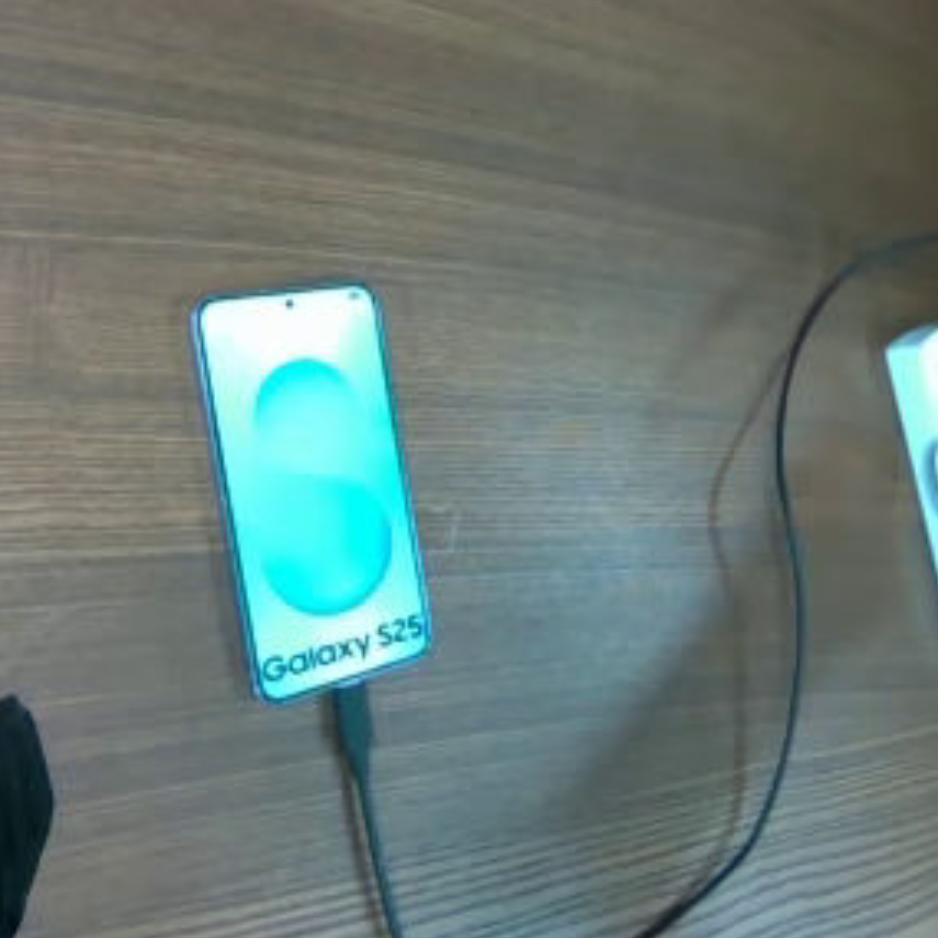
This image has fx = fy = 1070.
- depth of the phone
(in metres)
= 0.387
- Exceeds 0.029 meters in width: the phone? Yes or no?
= Yes
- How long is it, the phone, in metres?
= 0.142
